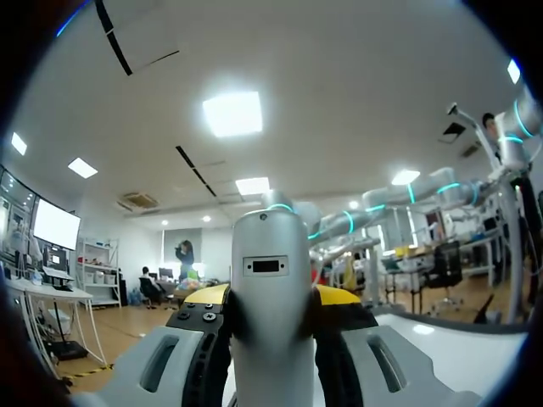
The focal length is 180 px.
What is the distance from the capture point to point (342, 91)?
62.01 inches

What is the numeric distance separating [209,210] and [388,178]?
4.393 meters

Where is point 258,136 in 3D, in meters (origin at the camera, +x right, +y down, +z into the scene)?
(-0.229, -0.961, 2.231)

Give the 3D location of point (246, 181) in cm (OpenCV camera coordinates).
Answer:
(-53.8, -52.9, 325.5)

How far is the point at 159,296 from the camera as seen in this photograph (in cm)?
358.8

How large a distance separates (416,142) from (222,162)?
3409 mm

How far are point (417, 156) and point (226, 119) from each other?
11.952ft

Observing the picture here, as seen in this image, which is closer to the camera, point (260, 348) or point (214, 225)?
point (260, 348)

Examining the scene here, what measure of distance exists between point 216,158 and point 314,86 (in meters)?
1.708

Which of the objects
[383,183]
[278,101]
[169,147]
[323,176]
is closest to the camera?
[278,101]

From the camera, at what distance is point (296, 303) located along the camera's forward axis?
0.084m

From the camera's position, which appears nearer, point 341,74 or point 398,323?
point 398,323

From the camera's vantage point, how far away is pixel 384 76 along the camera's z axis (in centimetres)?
128.8

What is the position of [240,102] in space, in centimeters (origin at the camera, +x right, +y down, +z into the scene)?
(-35.6, -108.9, 156.3)

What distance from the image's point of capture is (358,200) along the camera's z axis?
461.8cm

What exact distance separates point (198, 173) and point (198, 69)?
189.3 centimetres

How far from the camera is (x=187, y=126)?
1.827 metres

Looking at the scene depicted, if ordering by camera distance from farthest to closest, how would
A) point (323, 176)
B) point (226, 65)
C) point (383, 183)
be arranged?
point (383, 183) > point (323, 176) > point (226, 65)

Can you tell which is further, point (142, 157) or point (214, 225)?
point (214, 225)

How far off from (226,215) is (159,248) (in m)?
2.710

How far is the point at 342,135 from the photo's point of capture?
7.537ft

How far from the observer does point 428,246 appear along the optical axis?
2.994 metres

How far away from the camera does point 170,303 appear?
3.807 metres
